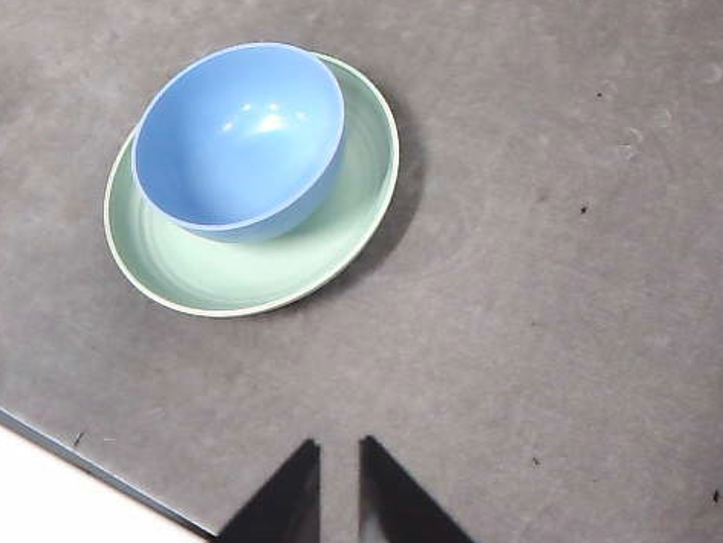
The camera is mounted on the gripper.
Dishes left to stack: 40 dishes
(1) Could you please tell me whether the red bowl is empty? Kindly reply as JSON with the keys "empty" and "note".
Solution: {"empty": true, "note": "The bowl is blue, not red, and there is nothing in it."}
(2) How far away from the viewer does the spot at pixel (23,129) sit? No need to be exact.
Solution: The depth of the spot at pixel (23,129) is 54 cm.
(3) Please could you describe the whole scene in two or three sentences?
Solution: An empty, glossy blue bowl sits inside a wider, shallow pale green dish towards the upper left of a mottled grey surface. A few small dark specks are scattered on the surface, and its edge is visible at the lower left with a bright white area beyond. Two dark gripper tips point into view from the bottom.
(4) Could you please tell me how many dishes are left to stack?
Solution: 40 dishes
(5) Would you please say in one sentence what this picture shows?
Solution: A blue bowl rests in a pale green plate-like dish on a grey surface, with two dark gripper tips at the bottom of the view.
(6) More than 110 cm between the camera and the spot at pixel (511,86)? Return a boolean.
Solution: false
